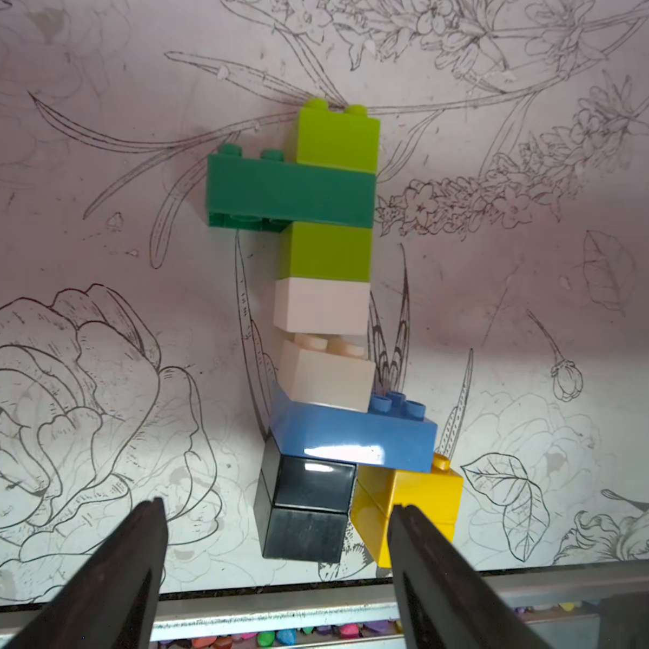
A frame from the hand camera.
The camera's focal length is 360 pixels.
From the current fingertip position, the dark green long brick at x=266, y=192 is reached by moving 0.5 cm left, 6.7 cm up and 7.5 cm forward.
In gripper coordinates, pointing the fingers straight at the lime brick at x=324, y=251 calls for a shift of 1.6 cm right and 4.7 cm up.
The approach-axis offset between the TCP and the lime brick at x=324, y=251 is 7.1 cm.
